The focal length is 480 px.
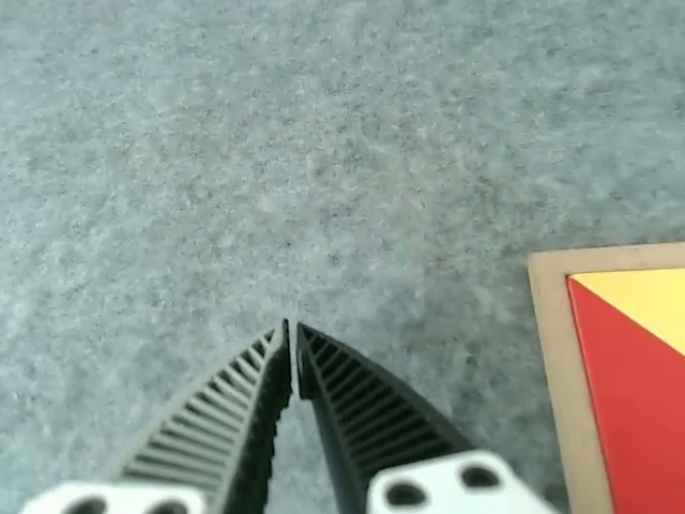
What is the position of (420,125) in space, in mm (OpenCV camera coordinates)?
(32, -53, 193)

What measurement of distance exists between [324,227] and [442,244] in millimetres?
44

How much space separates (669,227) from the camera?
6.37 inches

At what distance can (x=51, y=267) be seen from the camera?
0.196m

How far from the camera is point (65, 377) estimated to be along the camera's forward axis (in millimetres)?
177

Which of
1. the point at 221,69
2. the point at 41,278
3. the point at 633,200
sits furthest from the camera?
the point at 221,69

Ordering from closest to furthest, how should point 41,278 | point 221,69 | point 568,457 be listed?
point 568,457, point 41,278, point 221,69

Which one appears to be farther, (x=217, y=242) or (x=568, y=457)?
(x=217, y=242)

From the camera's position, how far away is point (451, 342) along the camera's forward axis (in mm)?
159

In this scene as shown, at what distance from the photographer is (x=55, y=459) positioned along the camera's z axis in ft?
0.545

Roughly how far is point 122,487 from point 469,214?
13.9 centimetres

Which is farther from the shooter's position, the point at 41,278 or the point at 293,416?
the point at 41,278

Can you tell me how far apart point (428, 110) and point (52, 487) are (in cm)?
19.3

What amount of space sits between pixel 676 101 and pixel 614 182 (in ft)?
0.141

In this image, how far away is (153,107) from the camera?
21.9 centimetres

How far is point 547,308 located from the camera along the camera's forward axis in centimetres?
15.4

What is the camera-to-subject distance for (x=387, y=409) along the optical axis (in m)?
0.092

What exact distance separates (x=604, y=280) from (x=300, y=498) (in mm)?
117

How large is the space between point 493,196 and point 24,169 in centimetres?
20.3

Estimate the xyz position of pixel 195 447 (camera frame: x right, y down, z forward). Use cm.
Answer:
(-2.5, 3.2, 8.4)

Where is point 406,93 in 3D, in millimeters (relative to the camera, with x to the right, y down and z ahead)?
(27, -69, 200)

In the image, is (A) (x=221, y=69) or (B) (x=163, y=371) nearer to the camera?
(B) (x=163, y=371)

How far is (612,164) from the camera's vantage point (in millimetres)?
173
